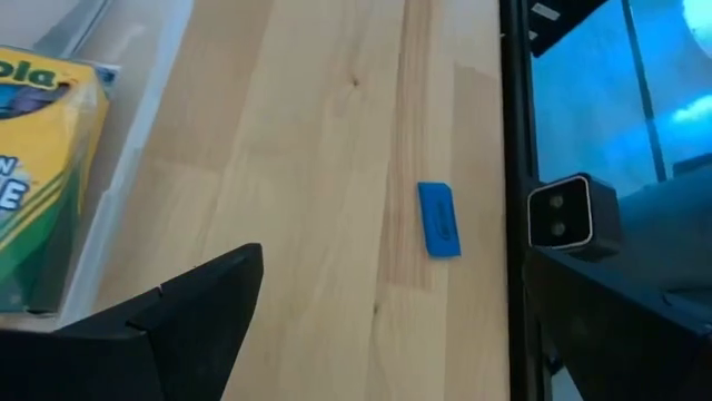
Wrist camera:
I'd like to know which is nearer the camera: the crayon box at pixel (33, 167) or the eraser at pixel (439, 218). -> The crayon box.
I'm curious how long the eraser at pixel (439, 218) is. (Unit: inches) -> 2.0 in.
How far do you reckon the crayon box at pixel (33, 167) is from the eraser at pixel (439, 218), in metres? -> 0.198 m.
